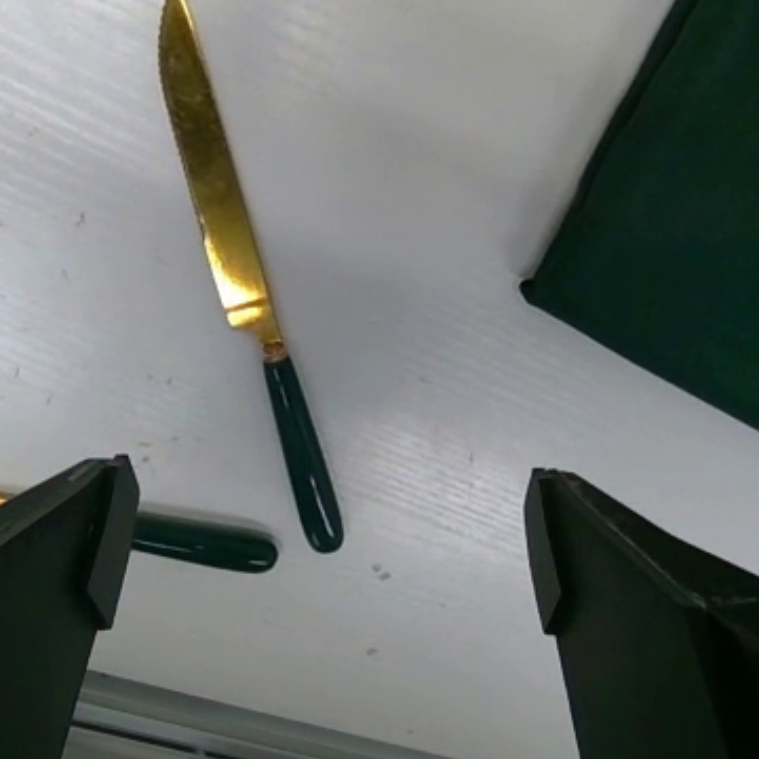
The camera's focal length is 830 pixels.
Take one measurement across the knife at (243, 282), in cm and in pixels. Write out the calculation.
True span ≈ 18.9 cm
Endpoints: (162, 13), (324, 550)
Span in pixels = √((324 - 162)² + (550 - 13)²) = 561 px
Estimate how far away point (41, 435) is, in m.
0.286
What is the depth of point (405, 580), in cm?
33.4
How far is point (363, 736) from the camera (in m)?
0.367
